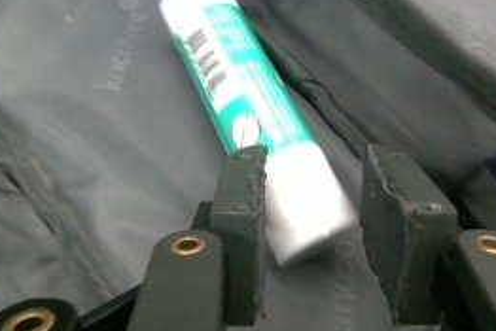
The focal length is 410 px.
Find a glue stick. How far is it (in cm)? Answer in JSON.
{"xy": [256, 116], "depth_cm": 10.0}
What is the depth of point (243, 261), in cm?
7.3
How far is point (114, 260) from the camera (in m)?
0.120
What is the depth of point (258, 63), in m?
0.118
